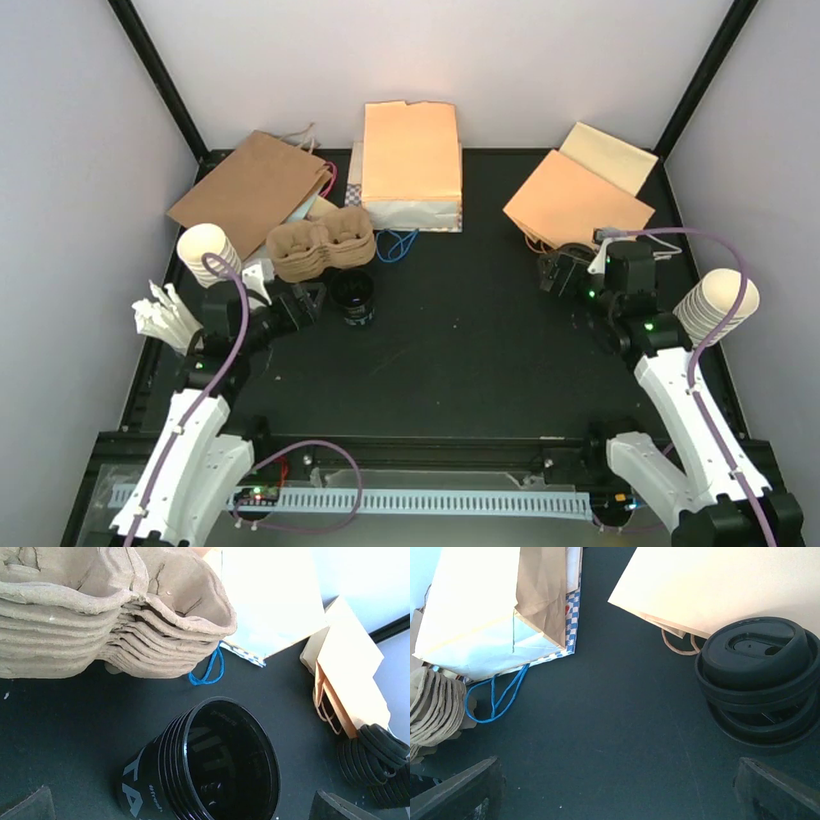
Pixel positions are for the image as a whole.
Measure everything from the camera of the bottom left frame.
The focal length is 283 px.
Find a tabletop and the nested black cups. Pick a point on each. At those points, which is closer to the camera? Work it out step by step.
Tabletop: at (36, 729), depth ~ 22.0 cm
Nested black cups: at (202, 772), depth ~ 24.3 cm
Depths: 22.0 < 24.3
Closer to the camera: tabletop
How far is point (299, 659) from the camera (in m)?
0.577
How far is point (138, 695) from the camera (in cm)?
29.3
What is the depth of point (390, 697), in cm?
78.2
